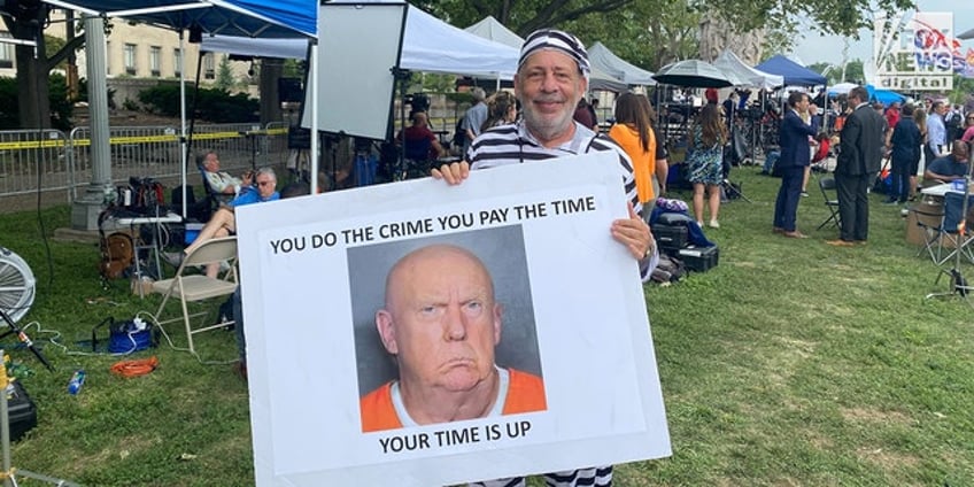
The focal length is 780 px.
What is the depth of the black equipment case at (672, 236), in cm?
810.2
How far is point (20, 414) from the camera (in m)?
4.00
